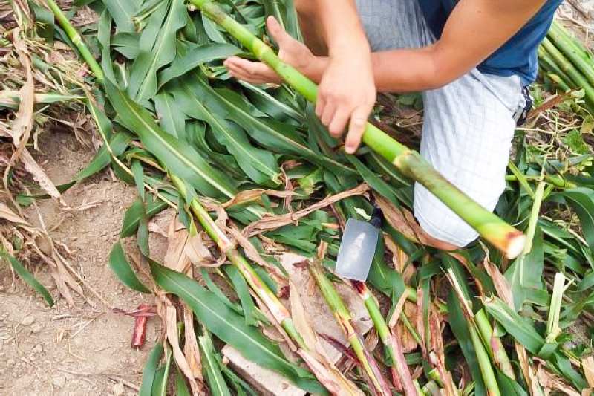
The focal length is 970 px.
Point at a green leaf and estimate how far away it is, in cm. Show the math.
Pixel: (231, 326)
Endpoints: (149, 262), (324, 391)
Apparent size = √((324 - 149)² + (391 - 262)²) = 217 px
Actual size ≈ 43.2 cm
Depth = focal length × actual size / apparent size = 970 × 43.2 / 217 = 193.1 cm
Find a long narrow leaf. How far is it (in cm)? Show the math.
Pixel: (170, 147)
Endpoints: (105, 85), (231, 198)
Apparent size = √((231 - 105)² + (198 - 85)²) = 169 px
Actual size ≈ 36.8 cm
Depth = focal length × actual size / apparent size = 970 × 36.8 / 169 = 211.2 cm
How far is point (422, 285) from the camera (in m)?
2.021
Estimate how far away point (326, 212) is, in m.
2.120
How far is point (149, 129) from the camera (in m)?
2.114
